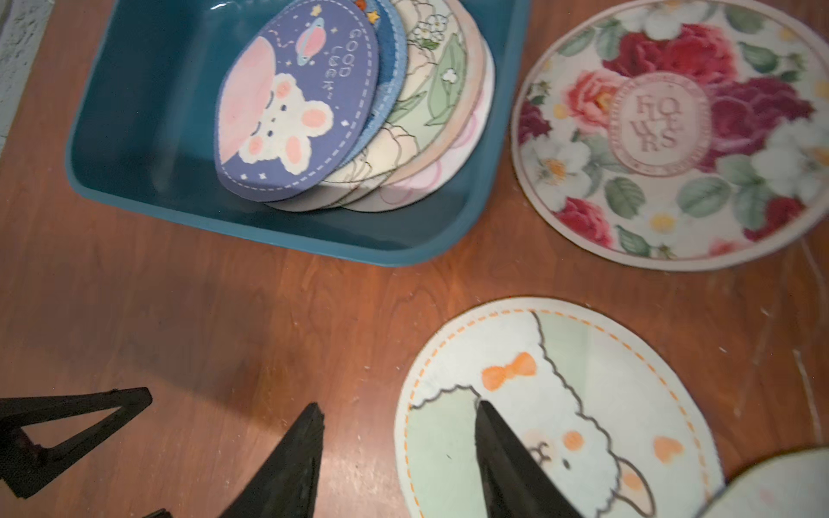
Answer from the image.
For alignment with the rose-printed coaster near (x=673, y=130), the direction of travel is right.
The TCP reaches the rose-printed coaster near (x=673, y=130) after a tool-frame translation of 0.171 m right, 0.072 m up and 0.136 m forward.
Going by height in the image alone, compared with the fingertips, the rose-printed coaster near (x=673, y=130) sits higher.
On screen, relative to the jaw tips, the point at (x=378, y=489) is lower.
